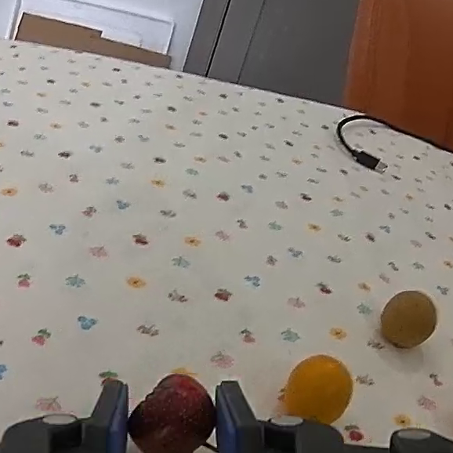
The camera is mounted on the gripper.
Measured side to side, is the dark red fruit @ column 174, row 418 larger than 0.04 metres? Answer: no
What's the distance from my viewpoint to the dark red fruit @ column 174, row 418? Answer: 0.140 metres
